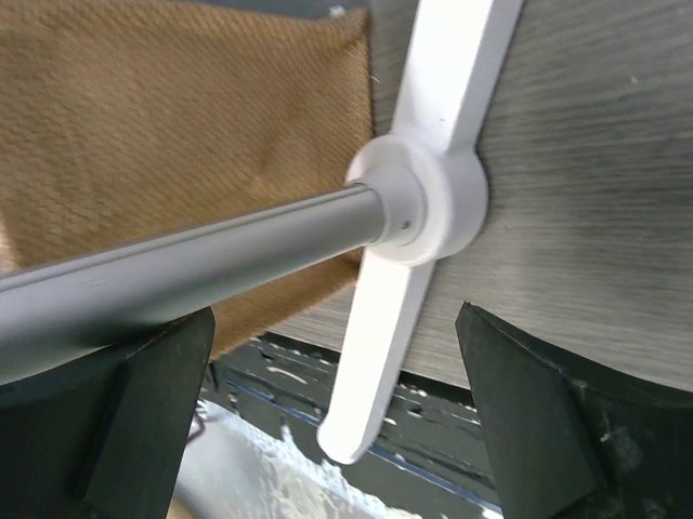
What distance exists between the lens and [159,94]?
0.455 feet

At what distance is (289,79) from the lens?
0.170 meters

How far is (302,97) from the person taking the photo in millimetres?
176

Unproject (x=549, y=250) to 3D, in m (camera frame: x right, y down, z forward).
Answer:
(0.081, -0.005, 0.165)

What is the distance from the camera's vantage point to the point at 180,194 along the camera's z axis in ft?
0.505

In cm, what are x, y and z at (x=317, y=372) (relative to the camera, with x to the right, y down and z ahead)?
(-1.7, 7.9, 31.0)

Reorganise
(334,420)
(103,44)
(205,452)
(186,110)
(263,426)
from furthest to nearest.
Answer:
(205,452) → (263,426) → (334,420) → (186,110) → (103,44)

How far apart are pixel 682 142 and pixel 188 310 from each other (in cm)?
15.2

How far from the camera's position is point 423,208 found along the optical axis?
6.34 inches

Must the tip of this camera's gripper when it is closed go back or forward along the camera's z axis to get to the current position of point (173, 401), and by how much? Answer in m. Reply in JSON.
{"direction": "back", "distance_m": 0.033}

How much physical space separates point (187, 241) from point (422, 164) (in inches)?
3.56

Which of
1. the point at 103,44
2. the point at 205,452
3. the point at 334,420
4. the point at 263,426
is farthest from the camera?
the point at 205,452

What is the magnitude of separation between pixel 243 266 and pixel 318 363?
0.658 ft

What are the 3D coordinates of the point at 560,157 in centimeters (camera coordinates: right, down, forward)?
(7.9, -3.8, 15.2)

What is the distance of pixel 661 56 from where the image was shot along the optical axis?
0.408 feet

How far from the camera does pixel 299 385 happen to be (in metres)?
0.333

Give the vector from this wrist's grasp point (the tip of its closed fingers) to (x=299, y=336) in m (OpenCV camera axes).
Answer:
(-0.028, 0.035, 0.163)

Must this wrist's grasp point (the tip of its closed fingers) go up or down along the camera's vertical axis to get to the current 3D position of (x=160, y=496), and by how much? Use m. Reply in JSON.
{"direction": "down", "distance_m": 0.042}

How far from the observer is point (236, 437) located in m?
0.461

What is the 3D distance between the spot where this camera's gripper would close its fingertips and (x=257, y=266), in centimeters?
3.9

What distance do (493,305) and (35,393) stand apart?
0.169m

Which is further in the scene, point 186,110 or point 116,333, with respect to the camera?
point 186,110

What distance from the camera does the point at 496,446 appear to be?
0.114 meters

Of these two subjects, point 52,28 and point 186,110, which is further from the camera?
point 186,110

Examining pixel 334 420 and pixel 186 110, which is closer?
pixel 186 110

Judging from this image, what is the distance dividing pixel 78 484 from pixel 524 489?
9.3 cm

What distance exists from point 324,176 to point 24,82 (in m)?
0.113
